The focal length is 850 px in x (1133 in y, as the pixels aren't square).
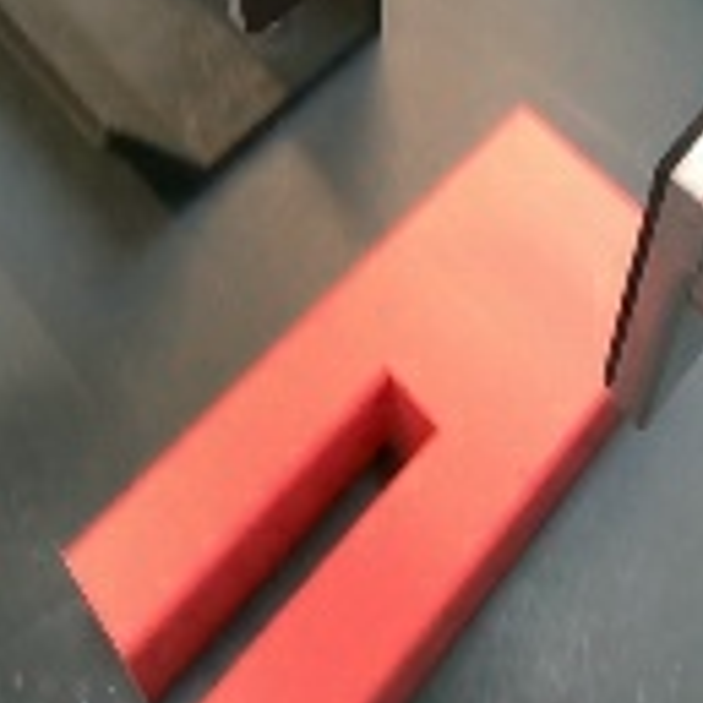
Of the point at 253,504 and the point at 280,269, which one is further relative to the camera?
the point at 280,269

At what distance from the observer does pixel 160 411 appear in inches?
8.97

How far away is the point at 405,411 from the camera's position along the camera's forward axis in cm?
20.5

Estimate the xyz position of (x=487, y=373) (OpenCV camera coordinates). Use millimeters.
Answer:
(33, 4, 202)

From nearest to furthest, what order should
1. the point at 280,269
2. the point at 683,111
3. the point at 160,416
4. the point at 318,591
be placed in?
the point at 318,591
the point at 160,416
the point at 280,269
the point at 683,111

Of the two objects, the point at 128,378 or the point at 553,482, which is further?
the point at 128,378

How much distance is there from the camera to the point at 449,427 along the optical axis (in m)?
0.195

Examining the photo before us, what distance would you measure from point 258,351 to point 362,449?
42mm

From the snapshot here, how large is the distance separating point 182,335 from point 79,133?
7.1cm

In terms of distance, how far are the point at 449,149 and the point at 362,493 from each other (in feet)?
0.310

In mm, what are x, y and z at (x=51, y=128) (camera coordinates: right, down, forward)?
(-95, -53, 273)

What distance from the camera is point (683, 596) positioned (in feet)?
0.662

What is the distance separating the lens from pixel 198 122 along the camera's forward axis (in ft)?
0.861

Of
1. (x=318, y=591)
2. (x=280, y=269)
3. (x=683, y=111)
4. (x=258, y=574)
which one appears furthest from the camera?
(x=683, y=111)

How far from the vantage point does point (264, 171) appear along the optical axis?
0.263 m

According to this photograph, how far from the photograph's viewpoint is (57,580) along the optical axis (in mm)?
208

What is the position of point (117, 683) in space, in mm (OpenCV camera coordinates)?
(-53, 56, 197)

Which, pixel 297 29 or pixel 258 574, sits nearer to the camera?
pixel 258 574

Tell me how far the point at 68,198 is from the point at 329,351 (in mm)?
103

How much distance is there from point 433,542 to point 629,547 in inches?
2.24

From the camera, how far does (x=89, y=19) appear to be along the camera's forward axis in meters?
0.284

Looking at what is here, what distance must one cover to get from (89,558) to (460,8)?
0.627 feet

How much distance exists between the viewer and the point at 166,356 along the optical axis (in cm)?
23.5
